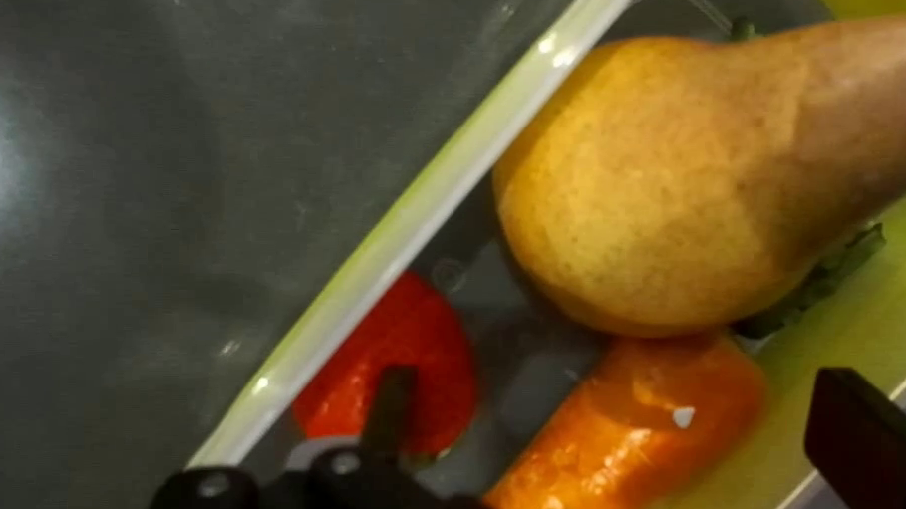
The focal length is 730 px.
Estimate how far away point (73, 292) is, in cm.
18.7
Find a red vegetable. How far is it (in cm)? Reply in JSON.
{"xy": [409, 334], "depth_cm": 17.2}
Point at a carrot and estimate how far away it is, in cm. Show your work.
Pixel: (662, 408)
Opposite edges: (573, 392), (684, 483)
Size in pixels = sqrt((684 - 573)^2 + (483 - 392)^2) = 144 px
Real size ≈ 3.4 cm
Depth = focal length * real size / size in pixels = 730 * 3.4 / 144 = 17.2 cm
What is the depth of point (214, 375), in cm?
19.9
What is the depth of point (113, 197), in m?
0.181
